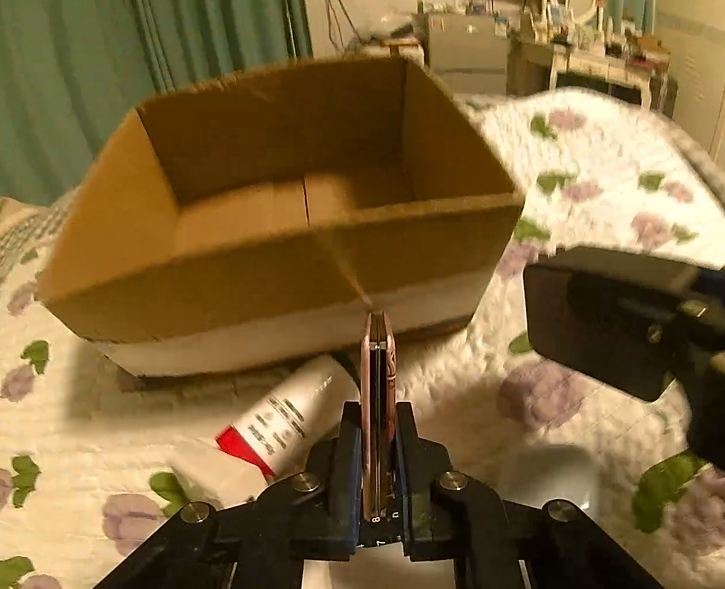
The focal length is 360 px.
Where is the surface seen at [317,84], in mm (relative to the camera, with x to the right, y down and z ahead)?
(-35, -158, 234)

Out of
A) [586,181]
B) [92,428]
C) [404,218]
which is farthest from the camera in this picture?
[586,181]

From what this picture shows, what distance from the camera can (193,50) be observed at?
149.0 centimetres

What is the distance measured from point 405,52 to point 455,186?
1.491 metres

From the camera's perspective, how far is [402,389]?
198mm

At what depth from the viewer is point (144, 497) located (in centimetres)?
15.0

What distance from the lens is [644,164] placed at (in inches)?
10.36

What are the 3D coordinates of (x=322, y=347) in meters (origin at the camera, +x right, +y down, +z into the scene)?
(-0.020, 0.027, 0.178)

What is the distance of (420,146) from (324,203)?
0.088 m

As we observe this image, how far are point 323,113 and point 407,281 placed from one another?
0.182m

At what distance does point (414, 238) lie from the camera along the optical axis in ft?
0.418

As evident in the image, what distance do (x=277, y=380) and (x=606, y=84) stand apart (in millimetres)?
2454

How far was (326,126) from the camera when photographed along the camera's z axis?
26.5 cm

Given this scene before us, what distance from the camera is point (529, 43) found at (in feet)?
4.535

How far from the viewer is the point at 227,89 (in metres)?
0.218

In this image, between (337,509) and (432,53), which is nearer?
(337,509)

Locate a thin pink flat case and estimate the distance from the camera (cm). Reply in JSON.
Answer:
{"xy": [378, 390], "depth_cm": 10.4}

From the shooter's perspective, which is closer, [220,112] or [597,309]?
[597,309]
